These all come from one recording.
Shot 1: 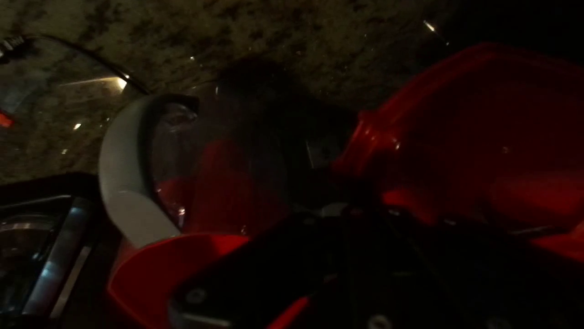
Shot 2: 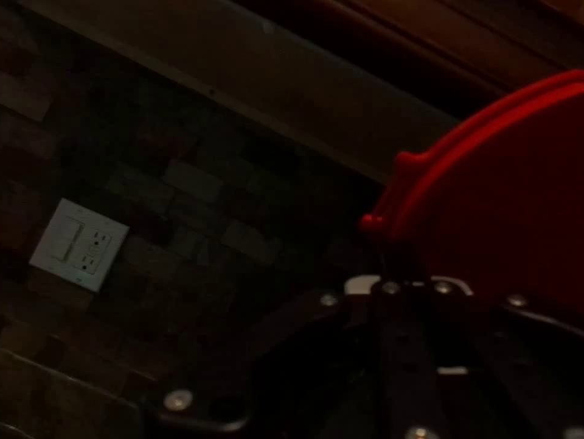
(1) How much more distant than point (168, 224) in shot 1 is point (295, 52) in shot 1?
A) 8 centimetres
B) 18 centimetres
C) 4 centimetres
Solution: B) 18 centimetres
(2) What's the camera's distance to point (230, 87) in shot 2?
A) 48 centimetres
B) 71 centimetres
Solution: B) 71 centimetres
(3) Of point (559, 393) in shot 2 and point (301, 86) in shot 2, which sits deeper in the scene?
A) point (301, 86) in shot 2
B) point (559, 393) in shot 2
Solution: A) point (301, 86) in shot 2
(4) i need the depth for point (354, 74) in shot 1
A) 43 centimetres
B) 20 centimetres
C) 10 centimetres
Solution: A) 43 centimetres
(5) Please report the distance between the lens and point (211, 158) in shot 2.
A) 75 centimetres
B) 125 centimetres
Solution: A) 75 centimetres
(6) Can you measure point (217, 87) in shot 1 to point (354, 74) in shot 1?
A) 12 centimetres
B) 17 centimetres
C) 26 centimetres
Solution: B) 17 centimetres
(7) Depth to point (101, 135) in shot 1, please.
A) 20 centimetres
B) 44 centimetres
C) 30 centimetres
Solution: B) 44 centimetres
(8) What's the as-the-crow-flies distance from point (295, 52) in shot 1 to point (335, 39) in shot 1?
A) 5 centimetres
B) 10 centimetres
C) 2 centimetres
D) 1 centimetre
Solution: A) 5 centimetres
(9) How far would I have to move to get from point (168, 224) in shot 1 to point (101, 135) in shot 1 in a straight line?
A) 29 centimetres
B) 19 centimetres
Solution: A) 29 centimetres
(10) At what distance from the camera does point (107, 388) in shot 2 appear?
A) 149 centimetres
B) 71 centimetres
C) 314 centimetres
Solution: B) 71 centimetres
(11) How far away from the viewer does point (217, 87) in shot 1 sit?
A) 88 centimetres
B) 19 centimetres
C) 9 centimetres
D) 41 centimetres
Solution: D) 41 centimetres
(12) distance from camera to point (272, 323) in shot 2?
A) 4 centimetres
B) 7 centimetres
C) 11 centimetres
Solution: C) 11 centimetres
